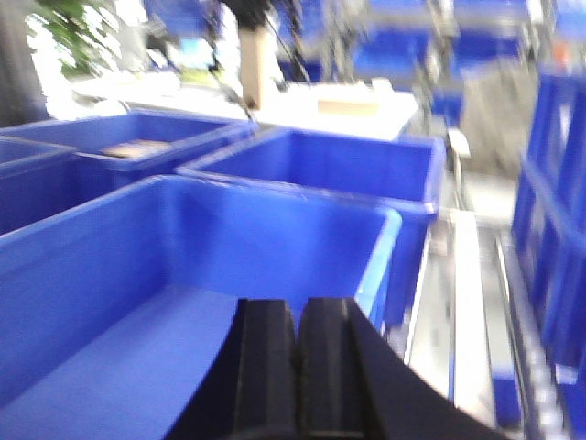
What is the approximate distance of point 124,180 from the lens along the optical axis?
2.315 ft

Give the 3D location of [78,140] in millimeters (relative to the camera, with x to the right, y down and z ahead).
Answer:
(-475, -145, 1014)

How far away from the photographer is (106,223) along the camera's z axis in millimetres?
516

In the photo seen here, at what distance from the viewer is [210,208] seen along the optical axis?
57.0 centimetres

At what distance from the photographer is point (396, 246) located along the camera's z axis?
1.831 ft

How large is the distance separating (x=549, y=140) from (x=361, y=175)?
365 mm

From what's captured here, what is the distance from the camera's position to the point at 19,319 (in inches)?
15.37

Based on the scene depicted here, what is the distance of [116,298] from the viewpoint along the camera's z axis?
0.508 meters

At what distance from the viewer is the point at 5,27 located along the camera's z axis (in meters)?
0.932

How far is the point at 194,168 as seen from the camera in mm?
685

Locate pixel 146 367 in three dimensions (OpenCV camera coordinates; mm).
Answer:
(-153, 170, 480)

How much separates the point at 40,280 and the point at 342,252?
12.73 inches

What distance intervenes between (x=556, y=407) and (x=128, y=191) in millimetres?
521

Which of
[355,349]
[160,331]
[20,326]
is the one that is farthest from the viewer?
[160,331]

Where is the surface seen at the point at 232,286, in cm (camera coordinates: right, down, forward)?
(-8.0, 10.7, 60.4)

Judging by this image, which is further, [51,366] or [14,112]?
[14,112]

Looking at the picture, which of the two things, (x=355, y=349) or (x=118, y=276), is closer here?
(x=355, y=349)

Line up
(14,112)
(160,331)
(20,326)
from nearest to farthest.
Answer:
(20,326) → (160,331) → (14,112)

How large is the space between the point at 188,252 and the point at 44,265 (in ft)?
0.558

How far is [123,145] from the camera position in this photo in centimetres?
113.1

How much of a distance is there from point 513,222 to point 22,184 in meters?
0.855

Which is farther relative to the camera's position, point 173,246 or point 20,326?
point 173,246

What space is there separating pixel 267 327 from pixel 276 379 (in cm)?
1.7
